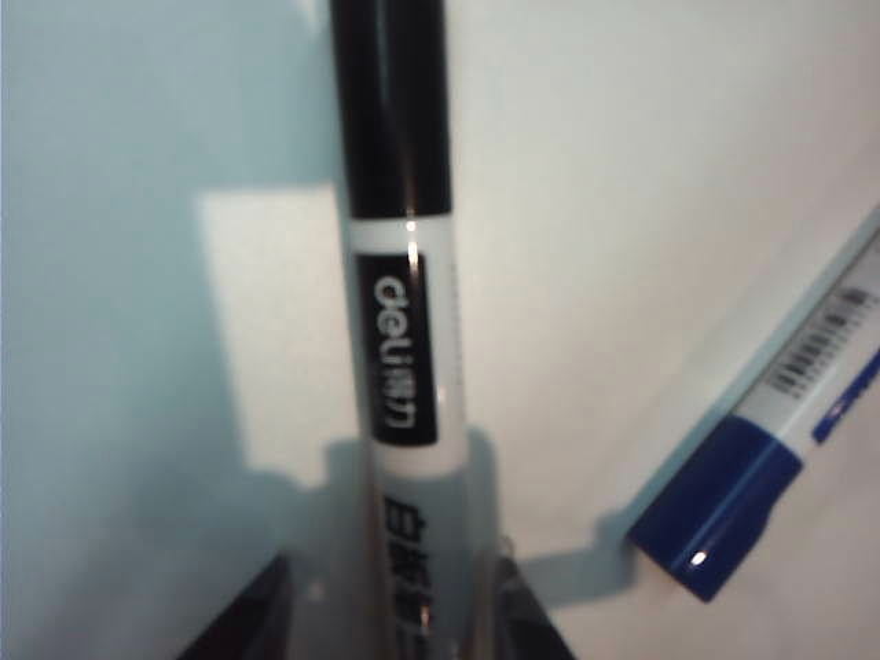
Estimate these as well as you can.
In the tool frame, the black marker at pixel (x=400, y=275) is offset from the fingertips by 0.1in to the right, 1.8in up and 0.5in forward.
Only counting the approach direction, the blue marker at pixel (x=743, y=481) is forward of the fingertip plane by 0.8in.
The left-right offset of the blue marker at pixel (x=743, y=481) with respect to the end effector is 2.4in to the right.
